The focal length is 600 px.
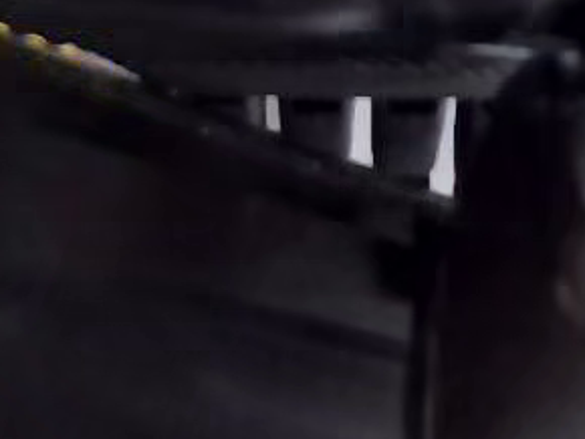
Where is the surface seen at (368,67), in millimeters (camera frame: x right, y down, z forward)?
(8, -16, 63)

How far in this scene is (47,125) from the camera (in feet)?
0.37

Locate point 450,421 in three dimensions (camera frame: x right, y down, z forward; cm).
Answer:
(2.3, 2.9, 8.4)

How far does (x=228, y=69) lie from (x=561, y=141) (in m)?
0.04

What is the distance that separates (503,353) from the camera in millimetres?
70

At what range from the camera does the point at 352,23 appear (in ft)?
0.18

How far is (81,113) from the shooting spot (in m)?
0.11

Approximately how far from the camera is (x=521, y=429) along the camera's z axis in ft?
0.23

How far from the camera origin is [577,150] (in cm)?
5.6

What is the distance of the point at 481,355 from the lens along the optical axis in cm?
7.4

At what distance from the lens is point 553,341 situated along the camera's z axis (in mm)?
63

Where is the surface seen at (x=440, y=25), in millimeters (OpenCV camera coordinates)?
(14, -18, 55)

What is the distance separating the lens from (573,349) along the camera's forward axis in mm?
62
